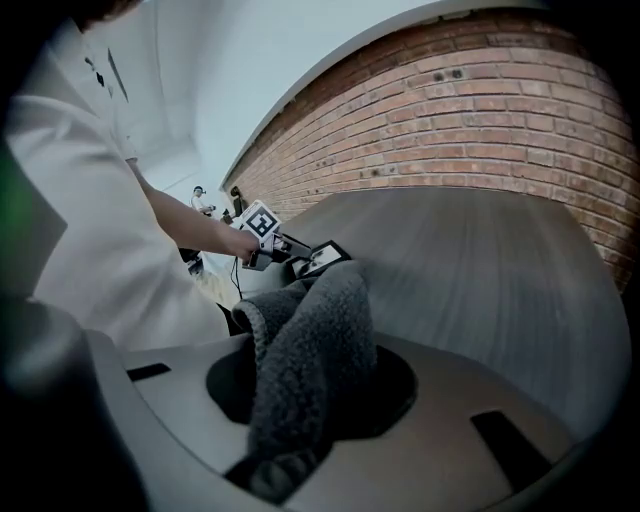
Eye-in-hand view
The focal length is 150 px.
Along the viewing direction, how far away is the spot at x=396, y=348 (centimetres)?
18.8
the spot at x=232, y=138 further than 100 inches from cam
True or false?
false
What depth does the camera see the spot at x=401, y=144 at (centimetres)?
54.2
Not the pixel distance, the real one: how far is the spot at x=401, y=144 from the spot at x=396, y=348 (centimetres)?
76.4
